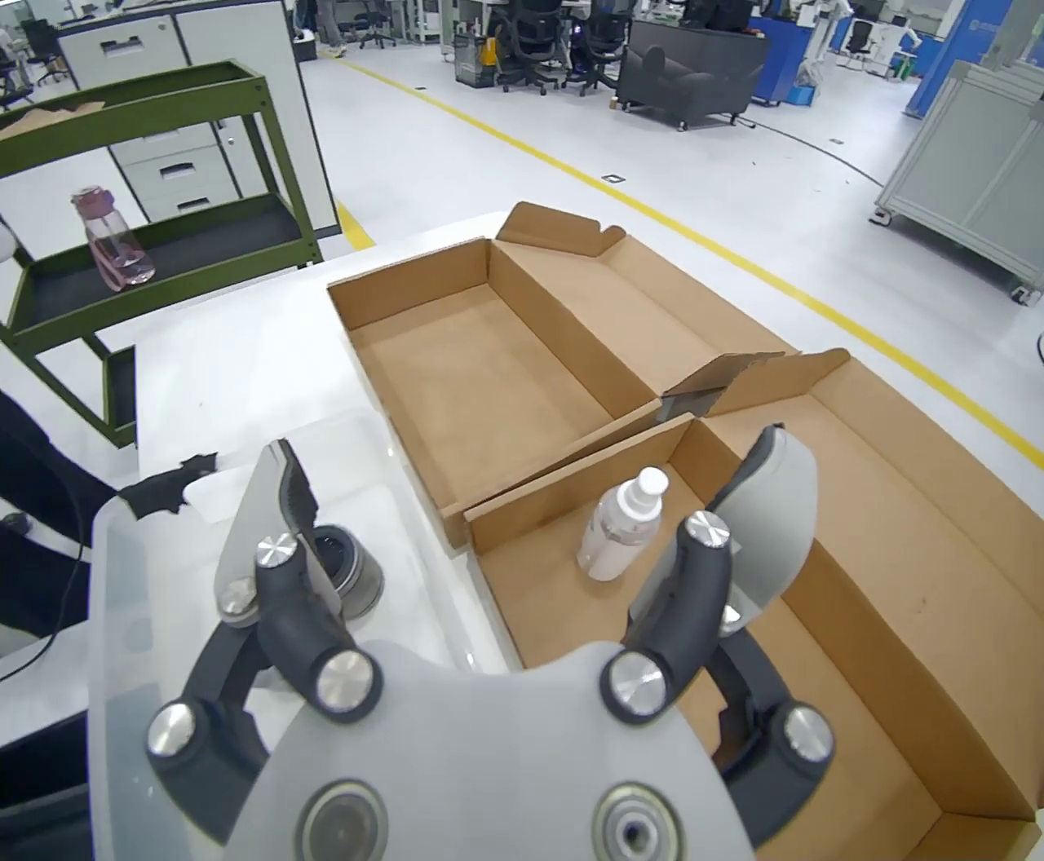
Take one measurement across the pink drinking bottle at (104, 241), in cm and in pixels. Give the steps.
Actual size ≈ 9.7 cm
Edge pixels: (90, 250), (129, 227)
Size in the image = √((129 - 90)² + (250 - 227)²) = 45 px
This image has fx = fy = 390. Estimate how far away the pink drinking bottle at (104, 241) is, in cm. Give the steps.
Distance from the camera = focal length × actual size / size in the image = 390 × 9.7 / 45 = 84.1 cm
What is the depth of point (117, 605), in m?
0.221
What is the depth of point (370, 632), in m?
0.290
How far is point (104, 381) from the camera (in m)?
1.069
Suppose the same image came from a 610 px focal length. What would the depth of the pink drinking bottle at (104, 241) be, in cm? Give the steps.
Distance from the camera = focal length × actual size / size in the image = 610 × 9.7 / 45 = 131.5 cm
